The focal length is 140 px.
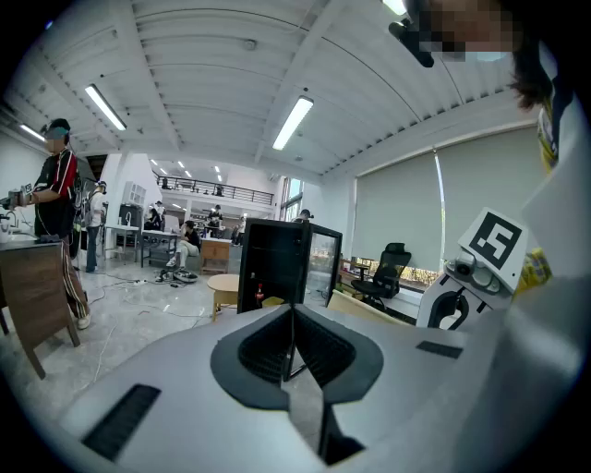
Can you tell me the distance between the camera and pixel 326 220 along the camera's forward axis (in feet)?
11.598

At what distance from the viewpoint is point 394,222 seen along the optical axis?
6.733 ft

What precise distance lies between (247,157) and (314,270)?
335.1cm

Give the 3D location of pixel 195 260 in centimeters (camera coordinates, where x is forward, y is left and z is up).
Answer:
(275.9, 228.7, -55.4)

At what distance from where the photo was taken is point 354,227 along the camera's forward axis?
287.9cm

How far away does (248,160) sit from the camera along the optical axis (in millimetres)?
3063

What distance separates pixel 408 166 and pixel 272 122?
2.379 m

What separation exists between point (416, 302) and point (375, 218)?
1584mm

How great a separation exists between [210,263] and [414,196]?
4.084 metres

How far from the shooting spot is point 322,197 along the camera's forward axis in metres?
3.762

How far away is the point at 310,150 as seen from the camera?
2722 mm

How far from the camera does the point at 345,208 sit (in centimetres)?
293.8

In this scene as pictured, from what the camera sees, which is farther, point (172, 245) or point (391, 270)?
point (172, 245)

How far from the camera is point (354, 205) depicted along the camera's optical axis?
288.1 centimetres

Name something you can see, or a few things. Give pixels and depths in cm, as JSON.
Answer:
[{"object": "mini fridge", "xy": [277, 263], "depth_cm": 90.1}]

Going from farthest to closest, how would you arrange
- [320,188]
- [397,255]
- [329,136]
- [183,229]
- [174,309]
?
1. [320,188]
2. [183,229]
3. [329,136]
4. [397,255]
5. [174,309]

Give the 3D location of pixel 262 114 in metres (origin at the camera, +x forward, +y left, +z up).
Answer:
(1.816, 0.539, 2.009)

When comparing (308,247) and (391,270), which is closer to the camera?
(308,247)
